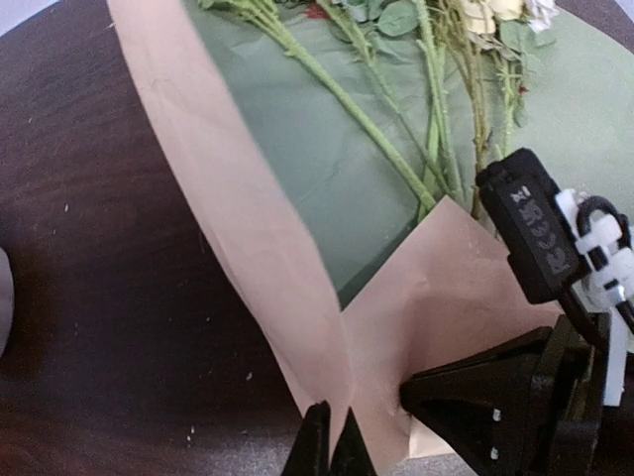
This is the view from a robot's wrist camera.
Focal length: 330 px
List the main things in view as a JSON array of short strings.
["flowers", "wrapping paper", "dark table", "black gripper", "black device with a cable"]
what depth is the paper at (238, 218) at
In centimeters, please.
approximately 18.2 cm
how far away is the paper at (238, 218) from the spot at (510, 457)
In centimeters, please.
approximately 17.5 cm
Which of the spot at (510, 457) or the spot at (36, 263) is the shorter distance from the camera?
the spot at (510, 457)
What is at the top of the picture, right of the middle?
It is a bunch of flowers with green stems.
Depth difference? the spot at (188, 258) vs. the spot at (220, 427). In centimeters, please.
approximately 2.7 cm
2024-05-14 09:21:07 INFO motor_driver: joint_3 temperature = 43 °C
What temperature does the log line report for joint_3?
The log line reports 43 °C for joint_3.
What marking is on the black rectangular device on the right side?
Pale printed certification symbols
